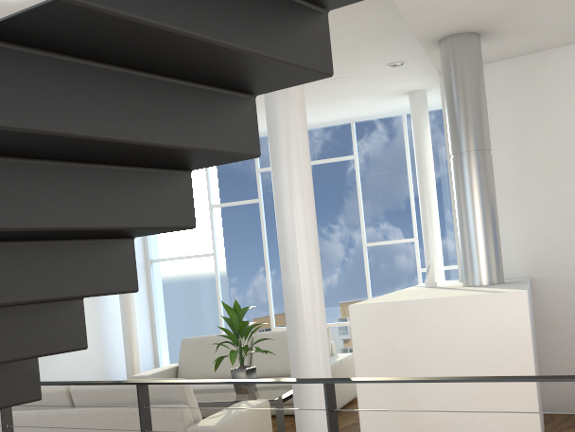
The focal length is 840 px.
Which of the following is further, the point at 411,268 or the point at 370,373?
the point at 411,268

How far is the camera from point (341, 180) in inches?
326

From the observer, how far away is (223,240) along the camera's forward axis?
8.60 meters

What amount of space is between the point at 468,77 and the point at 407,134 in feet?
11.5

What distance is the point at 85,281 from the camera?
235 cm

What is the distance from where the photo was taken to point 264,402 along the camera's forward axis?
4405 mm

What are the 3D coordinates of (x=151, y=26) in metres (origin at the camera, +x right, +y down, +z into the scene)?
(-0.26, -0.36, 1.59)

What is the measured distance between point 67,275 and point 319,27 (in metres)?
0.95

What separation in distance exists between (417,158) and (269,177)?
193cm

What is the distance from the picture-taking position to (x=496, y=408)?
3.48 metres

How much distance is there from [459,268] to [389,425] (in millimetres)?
2083

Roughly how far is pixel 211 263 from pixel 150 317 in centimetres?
88

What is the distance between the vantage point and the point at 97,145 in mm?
1843

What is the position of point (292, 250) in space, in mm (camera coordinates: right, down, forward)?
(18, 125, 3020)

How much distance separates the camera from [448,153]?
18.2 feet

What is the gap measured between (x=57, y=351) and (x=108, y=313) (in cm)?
547

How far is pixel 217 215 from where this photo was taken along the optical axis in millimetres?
8626

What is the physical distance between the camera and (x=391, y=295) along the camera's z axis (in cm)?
440

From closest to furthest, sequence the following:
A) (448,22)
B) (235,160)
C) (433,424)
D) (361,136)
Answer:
1. (235,160)
2. (433,424)
3. (448,22)
4. (361,136)

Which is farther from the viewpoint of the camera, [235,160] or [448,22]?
[448,22]

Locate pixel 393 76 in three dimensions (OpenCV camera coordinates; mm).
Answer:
(795, -1042, 6415)

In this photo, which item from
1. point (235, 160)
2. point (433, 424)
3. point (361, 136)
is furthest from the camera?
point (361, 136)
